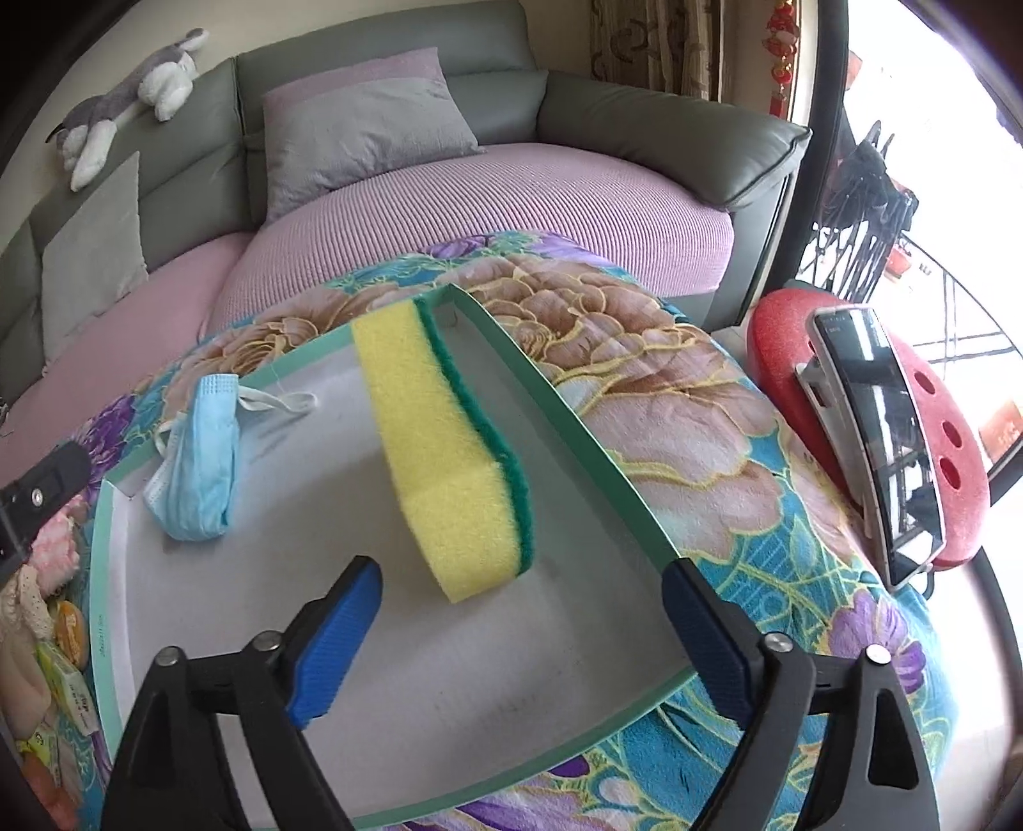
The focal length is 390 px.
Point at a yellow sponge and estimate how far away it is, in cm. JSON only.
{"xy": [460, 483], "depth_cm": 9.0}
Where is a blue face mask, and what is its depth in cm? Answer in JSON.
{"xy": [190, 495], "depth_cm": 14.8}
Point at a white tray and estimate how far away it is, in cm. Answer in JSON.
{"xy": [456, 702], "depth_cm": 12.3}
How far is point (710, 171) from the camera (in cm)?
46.0
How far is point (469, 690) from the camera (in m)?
0.125
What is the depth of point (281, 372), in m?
0.202
